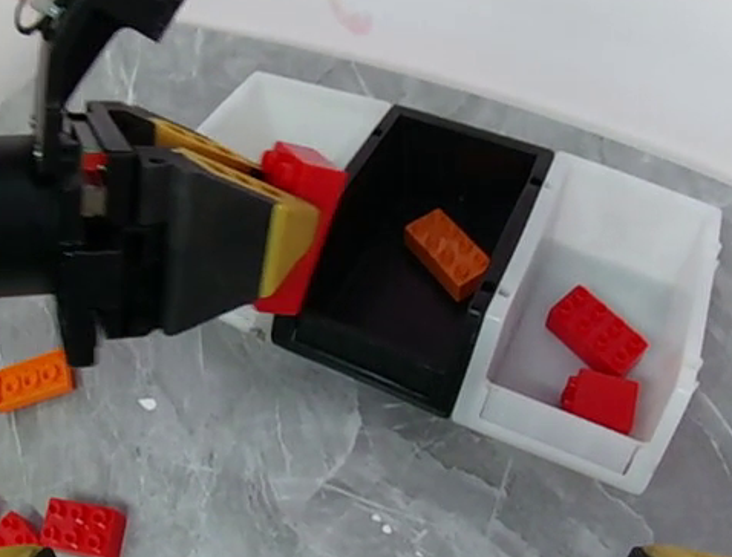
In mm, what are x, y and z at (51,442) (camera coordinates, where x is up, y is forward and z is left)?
(-113, 388, 213)

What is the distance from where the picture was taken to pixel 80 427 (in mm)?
394

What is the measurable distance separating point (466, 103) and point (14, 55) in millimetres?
588

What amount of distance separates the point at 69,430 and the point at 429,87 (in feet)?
1.41

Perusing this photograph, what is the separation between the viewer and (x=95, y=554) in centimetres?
32.3

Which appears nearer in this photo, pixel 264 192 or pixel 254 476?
pixel 264 192

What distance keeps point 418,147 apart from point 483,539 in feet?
0.88

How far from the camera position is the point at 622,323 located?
38.6 cm

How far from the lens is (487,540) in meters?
0.34

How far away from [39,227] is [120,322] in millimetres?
42

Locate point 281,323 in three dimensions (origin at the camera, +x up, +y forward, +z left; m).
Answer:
(-0.027, 0.388, 0.051)

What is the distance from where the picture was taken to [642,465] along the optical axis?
31.3 centimetres

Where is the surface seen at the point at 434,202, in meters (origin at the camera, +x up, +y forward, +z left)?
(0.057, 0.487, -0.052)

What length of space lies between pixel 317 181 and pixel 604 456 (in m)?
0.21

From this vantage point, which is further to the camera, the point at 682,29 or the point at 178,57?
the point at 178,57

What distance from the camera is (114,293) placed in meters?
0.18

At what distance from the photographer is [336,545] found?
341 mm

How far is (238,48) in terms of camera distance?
0.66 meters

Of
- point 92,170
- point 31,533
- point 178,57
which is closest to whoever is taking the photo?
point 92,170

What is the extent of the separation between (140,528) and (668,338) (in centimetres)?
34.9

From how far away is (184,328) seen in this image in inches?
8.19

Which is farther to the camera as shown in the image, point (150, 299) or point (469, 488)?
point (469, 488)

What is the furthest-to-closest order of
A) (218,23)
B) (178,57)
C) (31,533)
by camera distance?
(218,23), (178,57), (31,533)
